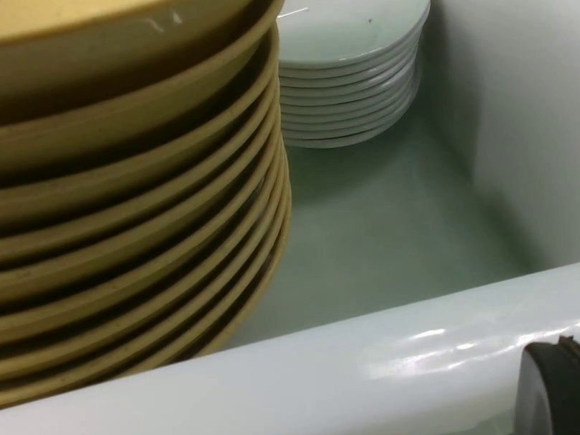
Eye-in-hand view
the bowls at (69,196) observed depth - 16.9 cm
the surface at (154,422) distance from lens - 16.1 cm
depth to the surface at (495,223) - 38.5 cm
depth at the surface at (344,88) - 36.9 cm
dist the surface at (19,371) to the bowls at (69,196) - 6.1 cm
